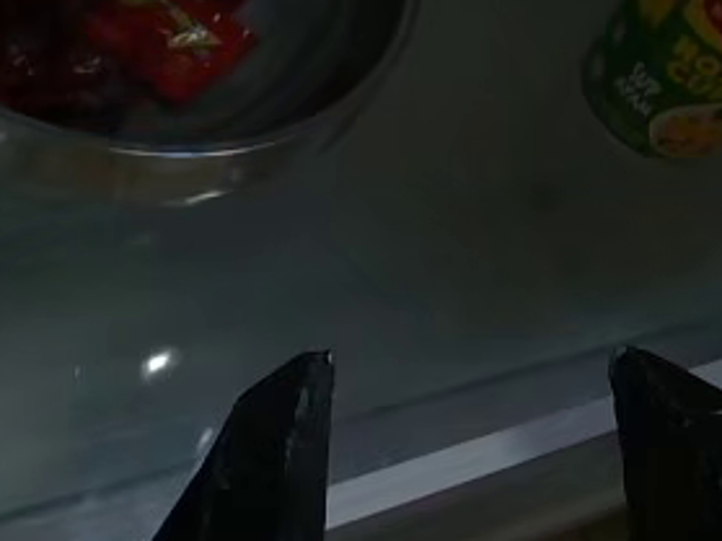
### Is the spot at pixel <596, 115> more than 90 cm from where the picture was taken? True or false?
false

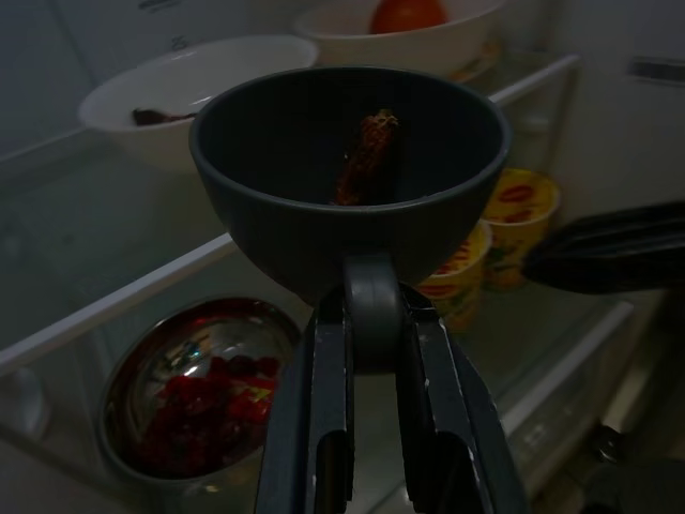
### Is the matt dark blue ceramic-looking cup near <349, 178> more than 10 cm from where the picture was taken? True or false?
true

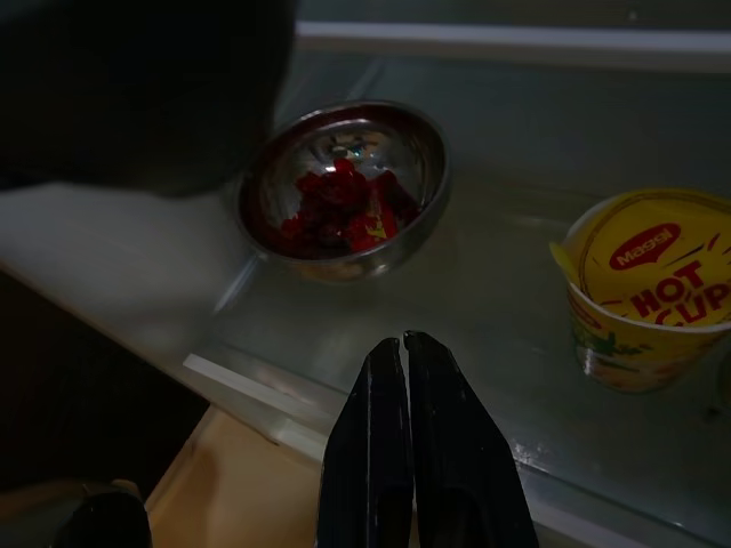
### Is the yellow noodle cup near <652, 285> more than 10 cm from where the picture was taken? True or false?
true

